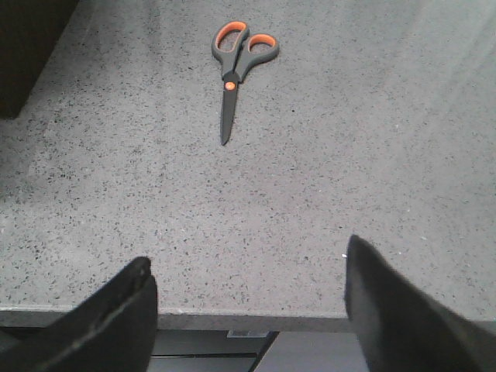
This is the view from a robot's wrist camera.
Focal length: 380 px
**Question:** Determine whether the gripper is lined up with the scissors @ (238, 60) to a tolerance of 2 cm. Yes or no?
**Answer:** No

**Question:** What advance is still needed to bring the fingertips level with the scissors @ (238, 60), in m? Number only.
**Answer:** 0.365

